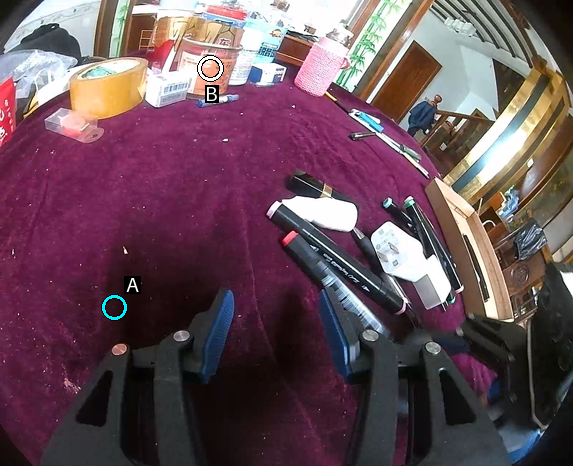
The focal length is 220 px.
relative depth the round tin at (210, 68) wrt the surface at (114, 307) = 11 cm.
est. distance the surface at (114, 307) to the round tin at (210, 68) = 27 cm.
